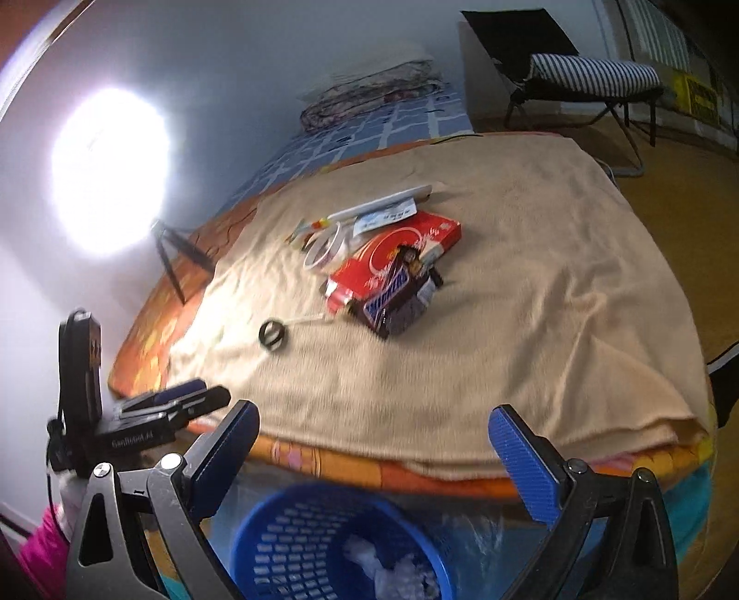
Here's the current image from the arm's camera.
Tell me if the spot at <400, 135> is beyond 100 cm from the camera. Yes or no? no
Depth-wise, the spot at <410, 111> or the spot at <388, 185>: which comes first? the spot at <388, 185>
Tell me the distance from the viewpoint to the spot at <324, 374>. Round it. approximately 25 cm
In the actual world, the spot at <240, 205> is how far from the spot at <388, 185>? Round it. approximately 59 cm
Measured from the camera, is the spot at <240, 205> farther than the spot at <516, 295>? Yes or no? yes
what depth is the spot at <152, 277> at
Round it. approximately 75 cm
